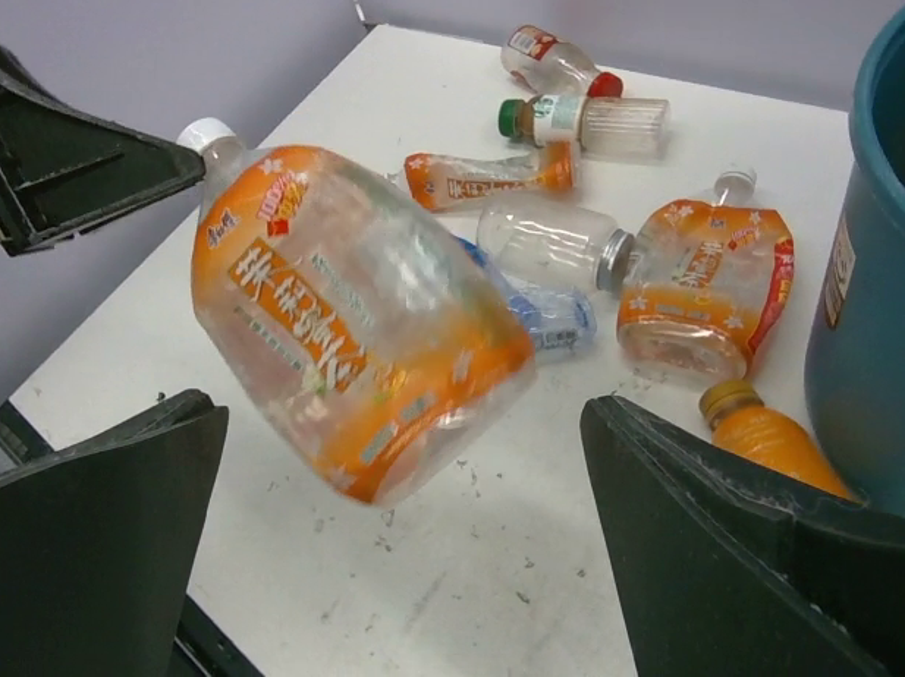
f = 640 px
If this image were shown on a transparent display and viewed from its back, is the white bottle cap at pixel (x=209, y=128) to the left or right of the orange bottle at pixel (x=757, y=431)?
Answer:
Right.
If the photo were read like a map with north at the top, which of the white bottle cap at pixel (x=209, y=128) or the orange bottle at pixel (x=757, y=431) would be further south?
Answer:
The orange bottle.
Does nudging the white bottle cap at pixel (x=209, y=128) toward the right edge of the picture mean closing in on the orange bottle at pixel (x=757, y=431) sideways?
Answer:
Yes.
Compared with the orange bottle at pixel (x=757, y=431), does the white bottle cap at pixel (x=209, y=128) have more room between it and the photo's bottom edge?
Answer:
Yes.
